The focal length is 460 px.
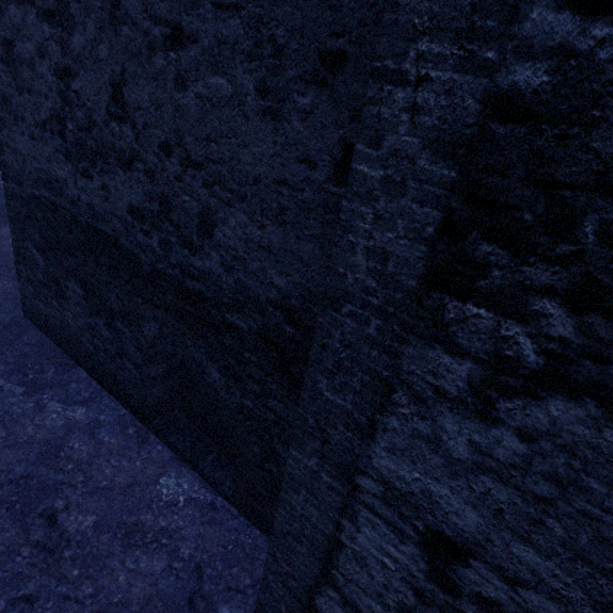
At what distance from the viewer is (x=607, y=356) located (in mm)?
1603

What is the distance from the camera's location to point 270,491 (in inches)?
174

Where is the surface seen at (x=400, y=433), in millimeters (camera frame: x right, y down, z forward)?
(427, 597, 2220)

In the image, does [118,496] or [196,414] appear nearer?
[118,496]

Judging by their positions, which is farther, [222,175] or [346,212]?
[222,175]

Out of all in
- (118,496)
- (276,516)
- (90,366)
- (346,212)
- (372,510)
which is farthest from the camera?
(90,366)

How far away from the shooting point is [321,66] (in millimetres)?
2726

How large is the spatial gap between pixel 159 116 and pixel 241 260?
1371mm

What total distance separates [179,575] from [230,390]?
5.90ft

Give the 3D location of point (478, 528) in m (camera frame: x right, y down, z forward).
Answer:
(0.74, 0.97, 2.10)

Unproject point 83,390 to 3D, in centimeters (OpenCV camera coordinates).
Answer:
(-306, 115, 606)

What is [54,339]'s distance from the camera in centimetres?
672

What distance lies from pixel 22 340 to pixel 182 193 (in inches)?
182

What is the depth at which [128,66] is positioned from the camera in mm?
3745

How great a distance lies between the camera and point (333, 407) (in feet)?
8.04

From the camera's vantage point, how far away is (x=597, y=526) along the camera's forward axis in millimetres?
1775

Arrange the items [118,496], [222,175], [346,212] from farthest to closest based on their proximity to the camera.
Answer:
1. [118,496]
2. [222,175]
3. [346,212]

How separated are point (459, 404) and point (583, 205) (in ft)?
2.88

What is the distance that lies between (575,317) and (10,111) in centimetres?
638

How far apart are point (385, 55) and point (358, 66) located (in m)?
0.91

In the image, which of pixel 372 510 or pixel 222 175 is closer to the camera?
pixel 372 510

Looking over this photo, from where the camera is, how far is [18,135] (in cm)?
548

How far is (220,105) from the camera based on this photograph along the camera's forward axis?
3.28 m
